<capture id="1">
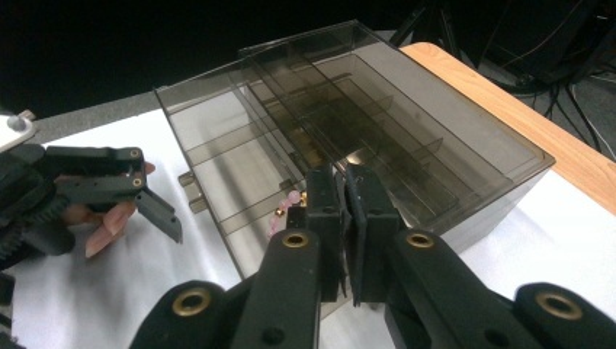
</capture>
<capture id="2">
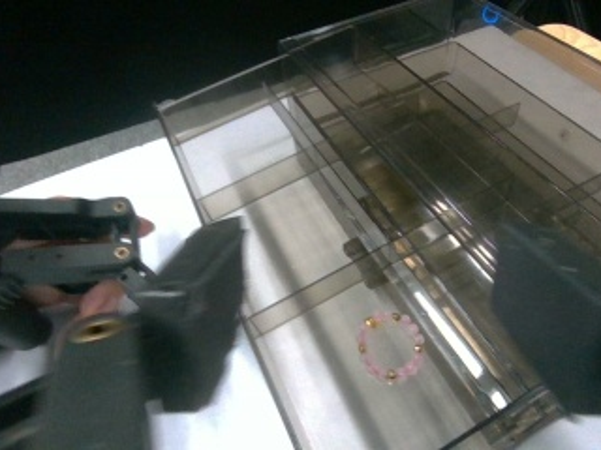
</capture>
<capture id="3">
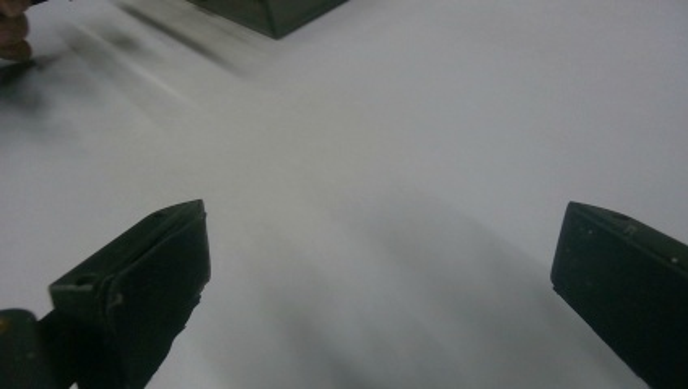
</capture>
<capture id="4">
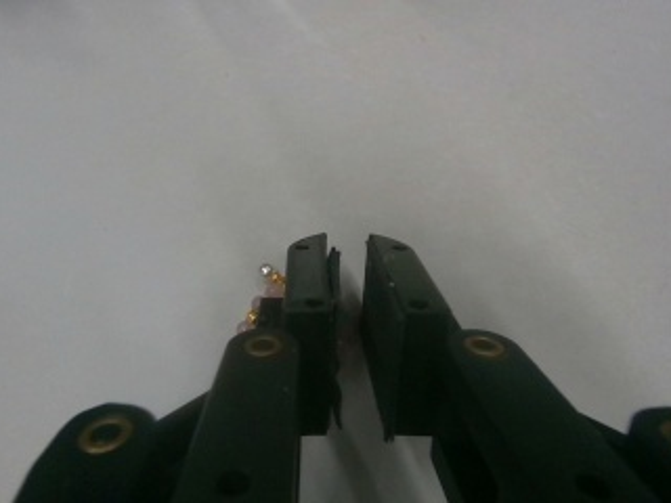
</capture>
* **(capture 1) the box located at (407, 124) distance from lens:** 0.318 meters
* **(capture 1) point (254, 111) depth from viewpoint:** 0.289 meters
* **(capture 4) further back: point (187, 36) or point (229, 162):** point (187, 36)
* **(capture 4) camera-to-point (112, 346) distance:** 0.105 meters
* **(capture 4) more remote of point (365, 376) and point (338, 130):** point (338, 130)
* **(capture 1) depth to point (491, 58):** 1.476 meters
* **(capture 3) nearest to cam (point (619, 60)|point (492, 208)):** point (492, 208)
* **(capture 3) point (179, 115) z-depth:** 0.247 meters
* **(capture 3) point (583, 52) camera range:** 0.239 meters
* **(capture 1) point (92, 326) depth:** 0.240 meters
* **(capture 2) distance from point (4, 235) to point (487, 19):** 0.290 meters
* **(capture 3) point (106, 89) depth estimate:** 0.282 meters
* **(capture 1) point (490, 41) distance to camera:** 1.415 meters
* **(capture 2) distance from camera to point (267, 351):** 0.238 meters
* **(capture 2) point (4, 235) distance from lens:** 0.177 meters
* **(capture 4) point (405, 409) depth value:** 0.076 meters
